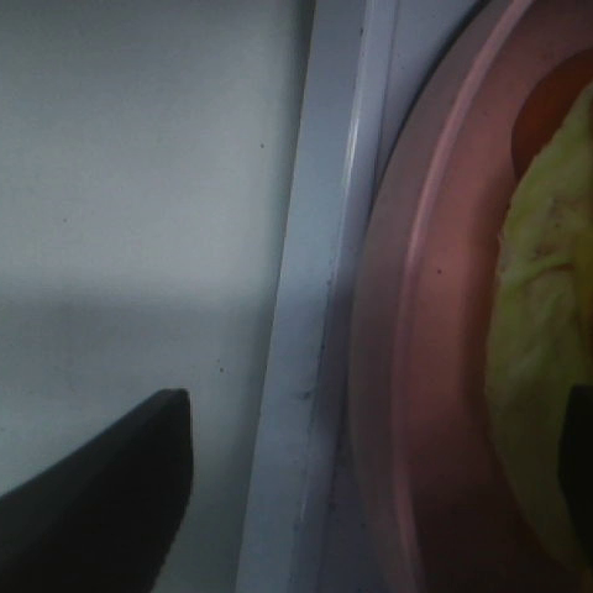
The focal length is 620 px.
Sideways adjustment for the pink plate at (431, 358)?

1.3 centimeters right

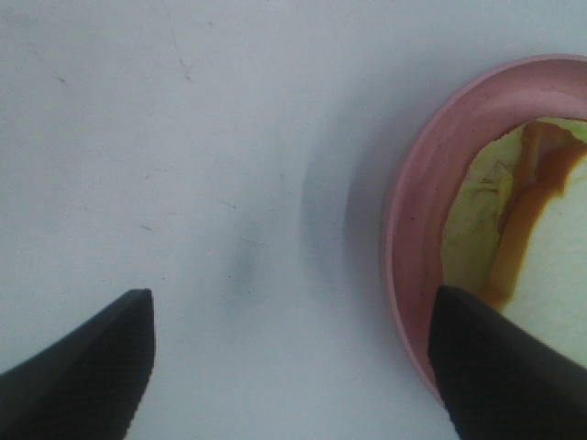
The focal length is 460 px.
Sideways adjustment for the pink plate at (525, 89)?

12.8 centimeters right

